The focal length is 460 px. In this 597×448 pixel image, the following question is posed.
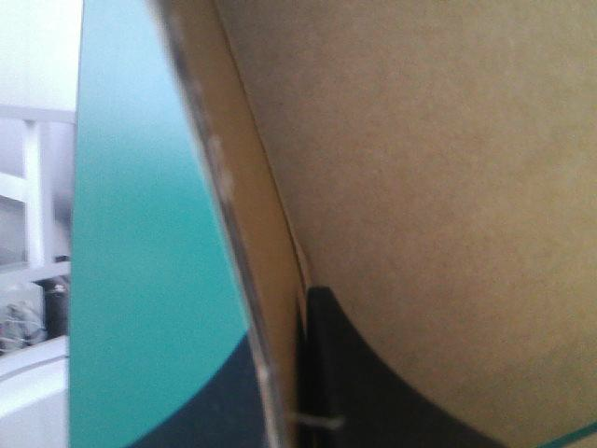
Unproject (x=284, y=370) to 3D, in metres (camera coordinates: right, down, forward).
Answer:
(-0.002, 0.030, 0.083)

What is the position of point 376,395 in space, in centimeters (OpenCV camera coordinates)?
(1.2, 3.0, 7.1)

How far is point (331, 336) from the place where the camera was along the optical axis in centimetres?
9.0

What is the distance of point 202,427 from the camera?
0.208 feet

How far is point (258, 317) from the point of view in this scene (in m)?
0.084

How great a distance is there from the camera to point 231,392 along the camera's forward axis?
0.073m

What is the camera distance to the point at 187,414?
67 mm

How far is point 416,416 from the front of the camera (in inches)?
2.54

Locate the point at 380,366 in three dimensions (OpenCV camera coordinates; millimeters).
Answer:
(15, 29, 80)

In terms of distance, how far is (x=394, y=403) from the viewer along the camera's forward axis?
0.223ft

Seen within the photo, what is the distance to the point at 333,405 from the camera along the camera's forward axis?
0.224 feet

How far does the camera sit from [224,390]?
0.074m
